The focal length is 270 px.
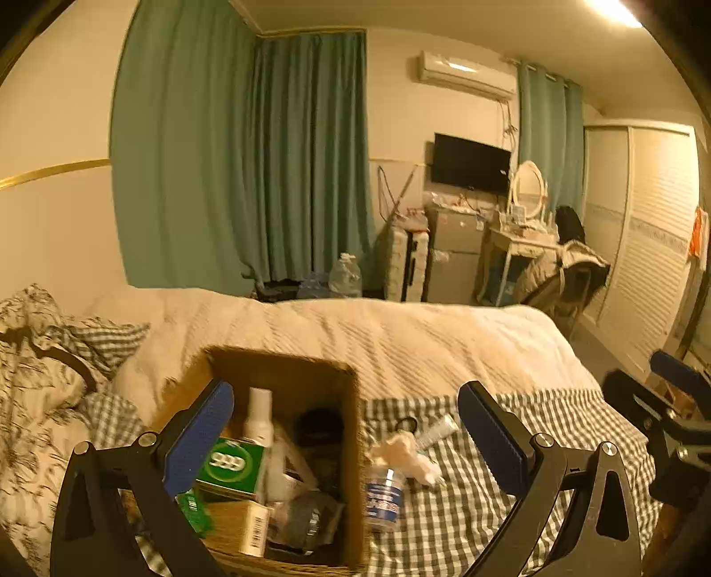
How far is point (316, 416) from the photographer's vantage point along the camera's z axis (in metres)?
0.40

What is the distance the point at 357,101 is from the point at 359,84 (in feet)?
0.59

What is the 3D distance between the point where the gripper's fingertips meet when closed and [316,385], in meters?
0.27

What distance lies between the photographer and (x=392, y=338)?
555 mm

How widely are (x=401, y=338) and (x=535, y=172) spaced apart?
240.1 centimetres

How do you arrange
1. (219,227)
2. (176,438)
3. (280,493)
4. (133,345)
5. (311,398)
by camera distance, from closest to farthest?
1. (176,438)
2. (280,493)
3. (311,398)
4. (133,345)
5. (219,227)

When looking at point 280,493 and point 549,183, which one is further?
point 549,183

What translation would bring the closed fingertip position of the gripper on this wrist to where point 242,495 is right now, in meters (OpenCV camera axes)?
(-0.116, 0.184, 0.110)

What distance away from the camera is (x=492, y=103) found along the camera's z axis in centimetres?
166.9

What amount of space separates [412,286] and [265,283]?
4.207ft

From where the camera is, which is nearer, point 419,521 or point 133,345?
point 419,521

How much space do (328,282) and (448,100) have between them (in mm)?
1884

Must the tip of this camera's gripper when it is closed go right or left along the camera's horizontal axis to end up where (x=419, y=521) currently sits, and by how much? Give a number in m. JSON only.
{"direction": "right", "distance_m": 0.104}

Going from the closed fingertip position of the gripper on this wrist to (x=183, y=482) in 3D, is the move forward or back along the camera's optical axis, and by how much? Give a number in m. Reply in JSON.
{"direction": "back", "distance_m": 0.067}

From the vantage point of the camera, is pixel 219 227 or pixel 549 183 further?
pixel 549 183

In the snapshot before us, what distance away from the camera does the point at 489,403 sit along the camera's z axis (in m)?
0.09

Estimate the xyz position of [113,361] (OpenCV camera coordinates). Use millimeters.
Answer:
(-498, 122, 422)

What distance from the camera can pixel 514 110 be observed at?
5.474ft

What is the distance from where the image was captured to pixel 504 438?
0.239ft

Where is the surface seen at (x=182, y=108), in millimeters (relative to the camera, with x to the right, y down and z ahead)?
(-800, -967, 913)

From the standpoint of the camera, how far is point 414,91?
1716 mm

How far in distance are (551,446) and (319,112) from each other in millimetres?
2461

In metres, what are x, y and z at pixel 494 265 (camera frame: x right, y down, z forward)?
(1.287, -0.337, 2.088)

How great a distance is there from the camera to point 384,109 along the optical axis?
181.9 cm

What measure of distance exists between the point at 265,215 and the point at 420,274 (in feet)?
4.60

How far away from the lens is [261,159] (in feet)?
6.65

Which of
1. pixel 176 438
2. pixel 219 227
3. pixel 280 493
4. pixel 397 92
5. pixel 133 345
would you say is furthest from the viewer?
pixel 397 92
